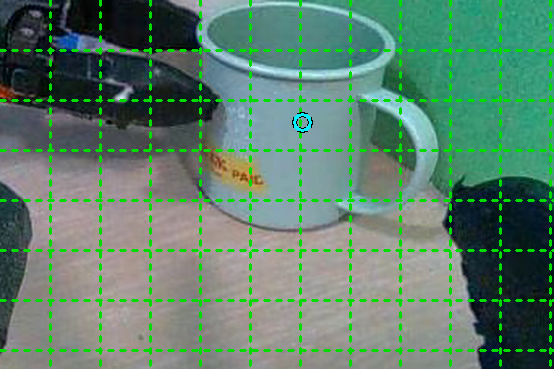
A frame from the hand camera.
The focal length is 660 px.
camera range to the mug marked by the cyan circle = 26.0 cm
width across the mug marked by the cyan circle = 8.6 cm
